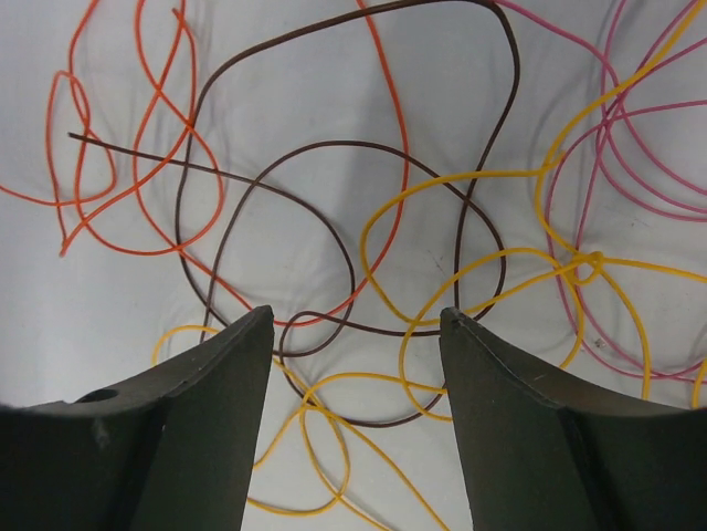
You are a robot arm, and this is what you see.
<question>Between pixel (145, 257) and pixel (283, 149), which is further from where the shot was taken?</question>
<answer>Pixel (145, 257)</answer>
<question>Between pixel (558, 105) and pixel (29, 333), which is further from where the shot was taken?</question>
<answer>Pixel (29, 333)</answer>
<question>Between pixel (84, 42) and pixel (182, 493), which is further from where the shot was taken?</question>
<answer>Pixel (84, 42)</answer>
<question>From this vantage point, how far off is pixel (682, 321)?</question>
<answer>About 6.2 inches</answer>
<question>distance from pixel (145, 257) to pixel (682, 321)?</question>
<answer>About 9.6 inches</answer>
